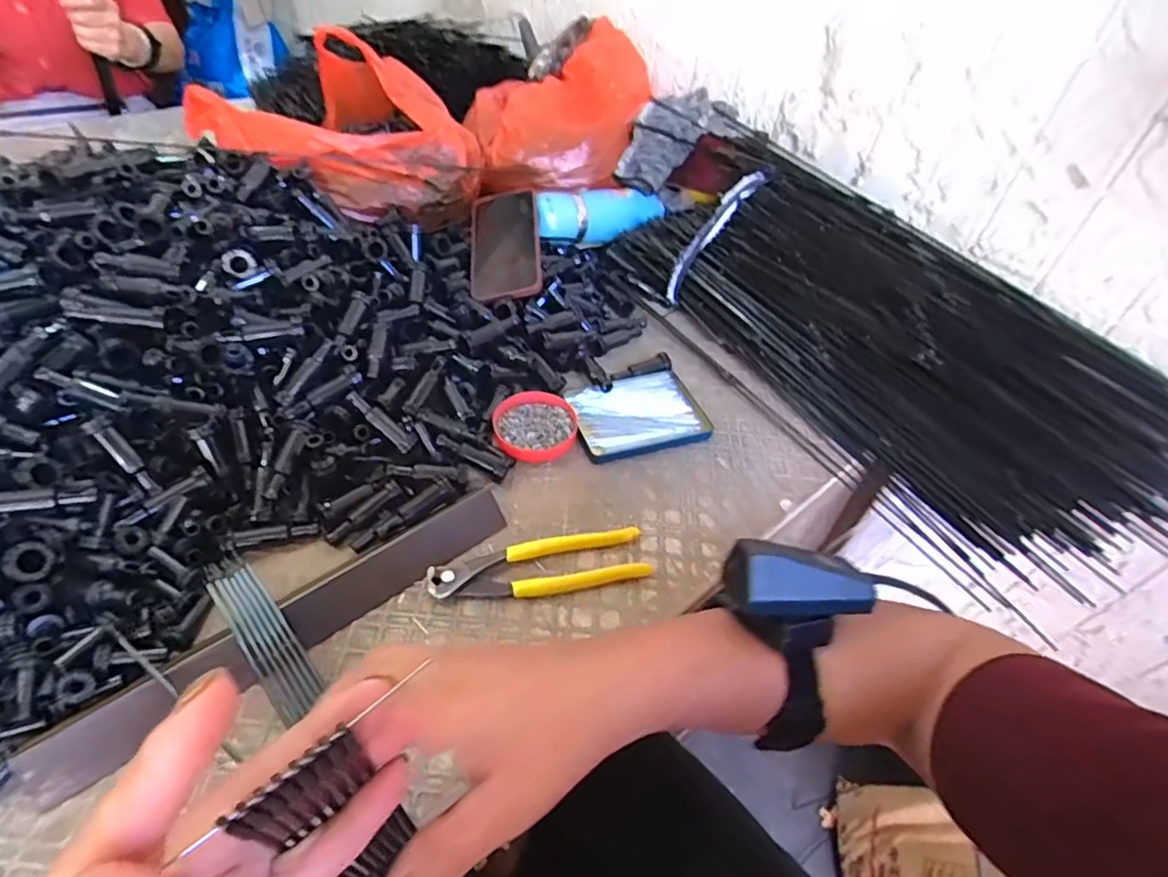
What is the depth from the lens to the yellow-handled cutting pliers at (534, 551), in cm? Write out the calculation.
Edge pixels: (427, 571), (635, 541)
Physical span across the line of sight ≈ 16.0 cm
Apparent span = √((635 - 427)² + (571 - 541)²) = 210 px
Focal length ≈ 600 px
Depth = focal length · physical span / apparent span = 600 · 16.0 / 210 = 45.7 cm
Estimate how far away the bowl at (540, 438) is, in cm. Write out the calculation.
Edge pixels: (492, 427), (578, 427)
Physical span across the line of sight ≈ 8.0 cm
Apparent span = 578 - 492 = 86 px
Depth = focal length · physical span / apparent span = 600 · 8.0 / 86 = 55.8 cm
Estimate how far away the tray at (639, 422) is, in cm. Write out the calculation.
Edge pixels: (580, 435), (701, 408)
Physical span across the line of sight ≈ 12.2 cm
Apparent span = √((701 - 580)² + (435 - 408)²) = 124 px
Depth = focal length · physical span / apparent span = 600 · 12.2 / 124 = 59.0 cm
